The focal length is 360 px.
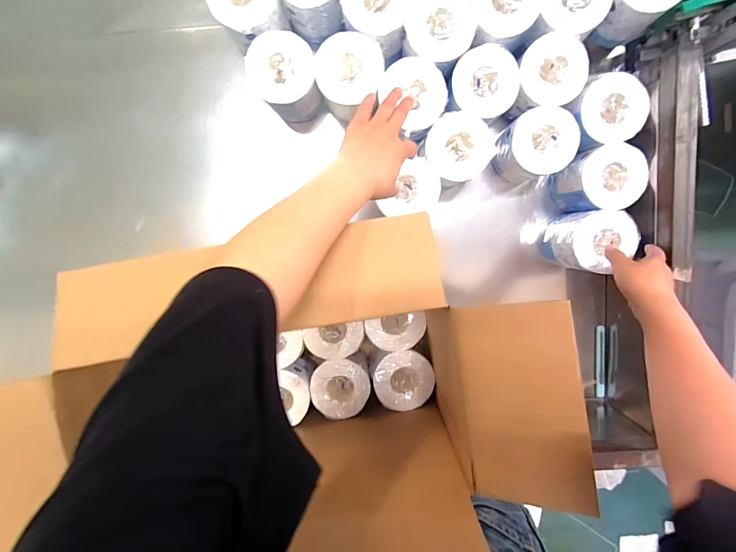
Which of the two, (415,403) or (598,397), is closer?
(415,403)

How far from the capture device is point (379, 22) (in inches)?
20.15

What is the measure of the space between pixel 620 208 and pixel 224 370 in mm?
605

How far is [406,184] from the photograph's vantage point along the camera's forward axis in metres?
0.541

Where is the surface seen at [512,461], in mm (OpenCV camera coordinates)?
(139, 178, 343)

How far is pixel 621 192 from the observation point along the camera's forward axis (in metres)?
0.545

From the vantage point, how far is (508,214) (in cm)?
67.9

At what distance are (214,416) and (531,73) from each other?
0.588 m

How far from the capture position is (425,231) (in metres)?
0.357

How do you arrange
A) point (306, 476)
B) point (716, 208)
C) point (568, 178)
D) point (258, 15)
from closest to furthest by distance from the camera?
point (306, 476), point (258, 15), point (568, 178), point (716, 208)

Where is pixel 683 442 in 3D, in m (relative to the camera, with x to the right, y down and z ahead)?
(0.295, 0.155, 0.331)

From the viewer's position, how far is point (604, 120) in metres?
0.529

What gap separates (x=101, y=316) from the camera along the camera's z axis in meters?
0.393

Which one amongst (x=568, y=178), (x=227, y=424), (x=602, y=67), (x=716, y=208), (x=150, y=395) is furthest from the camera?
(x=716, y=208)

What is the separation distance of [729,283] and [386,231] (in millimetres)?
861

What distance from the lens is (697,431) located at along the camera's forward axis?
0.324 m

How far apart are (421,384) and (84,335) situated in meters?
0.441

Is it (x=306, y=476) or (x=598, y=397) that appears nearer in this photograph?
(x=306, y=476)

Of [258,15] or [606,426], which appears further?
[606,426]

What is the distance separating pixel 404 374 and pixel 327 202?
358mm

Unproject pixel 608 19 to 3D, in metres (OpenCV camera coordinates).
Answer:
(0.351, -0.375, 0.521)

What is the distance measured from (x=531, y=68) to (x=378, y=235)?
15.07 inches

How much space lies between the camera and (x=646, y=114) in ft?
1.726
